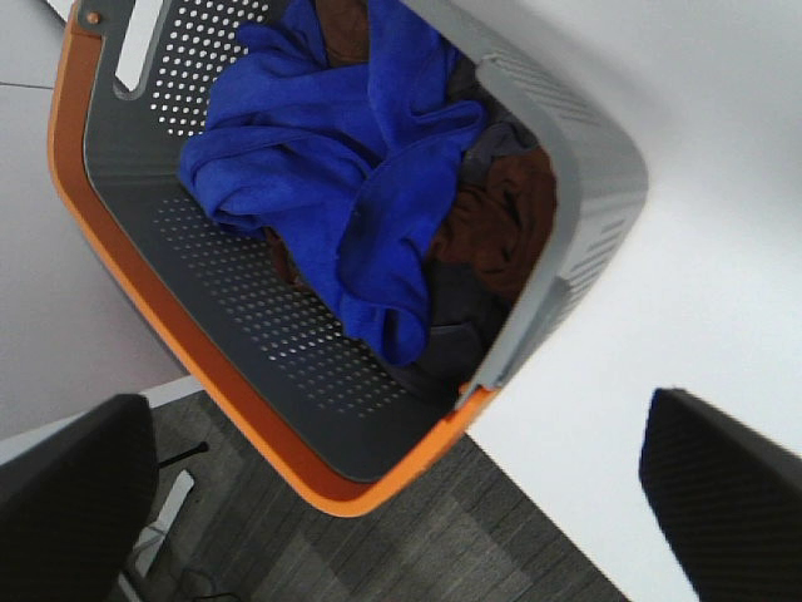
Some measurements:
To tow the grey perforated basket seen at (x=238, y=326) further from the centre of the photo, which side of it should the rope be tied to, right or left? left
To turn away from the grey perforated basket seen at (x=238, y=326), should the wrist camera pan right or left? right
